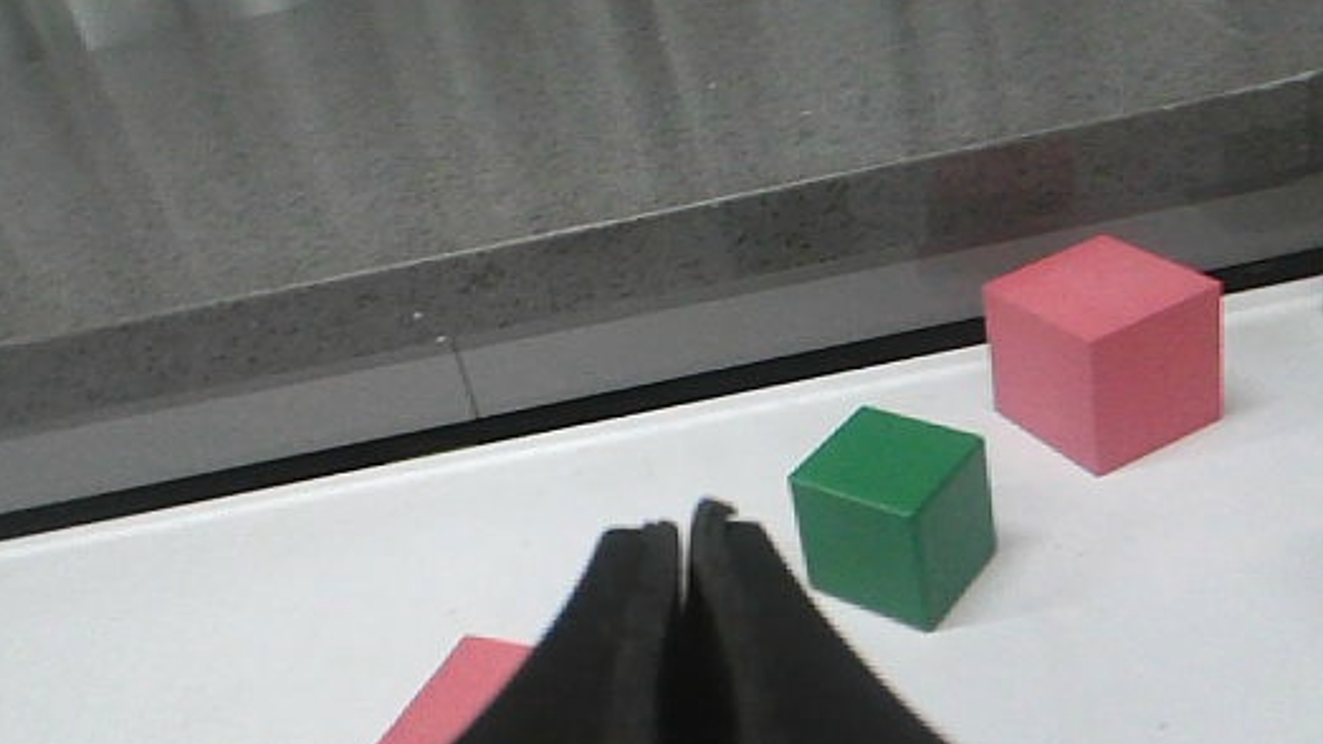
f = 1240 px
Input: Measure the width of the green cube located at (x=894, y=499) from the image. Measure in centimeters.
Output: 7.6 centimeters
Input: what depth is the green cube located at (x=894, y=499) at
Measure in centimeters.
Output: 39.4 centimeters
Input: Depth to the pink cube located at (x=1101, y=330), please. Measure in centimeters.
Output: 43.9 centimeters
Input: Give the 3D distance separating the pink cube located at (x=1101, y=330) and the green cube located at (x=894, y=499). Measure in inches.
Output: 4.2 inches
